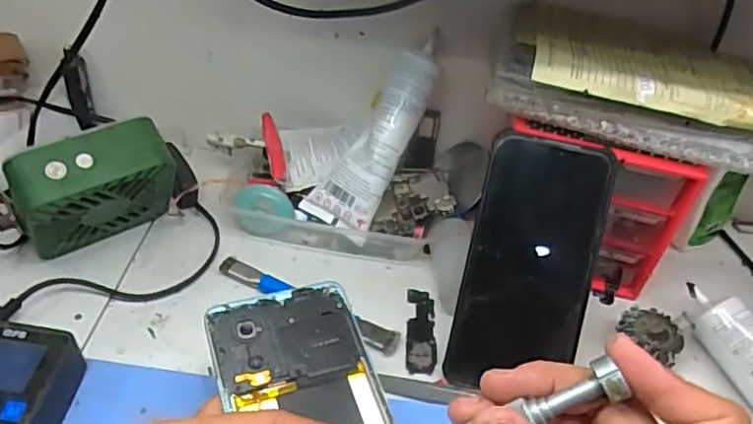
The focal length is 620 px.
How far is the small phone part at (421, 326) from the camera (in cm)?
42.7
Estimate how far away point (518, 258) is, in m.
0.388
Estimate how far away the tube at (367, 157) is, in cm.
46.4
